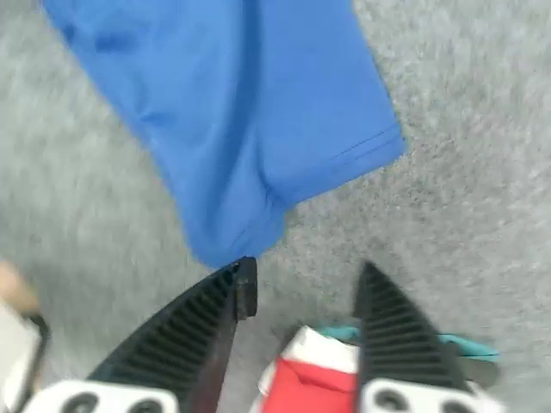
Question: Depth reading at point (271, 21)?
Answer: 21.8 centimetres

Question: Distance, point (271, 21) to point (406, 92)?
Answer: 9.5 centimetres

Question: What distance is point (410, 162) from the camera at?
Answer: 26.1 centimetres

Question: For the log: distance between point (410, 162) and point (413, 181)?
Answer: 1.5 centimetres

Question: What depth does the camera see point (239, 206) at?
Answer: 24.9 centimetres

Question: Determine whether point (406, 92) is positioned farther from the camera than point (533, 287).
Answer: No

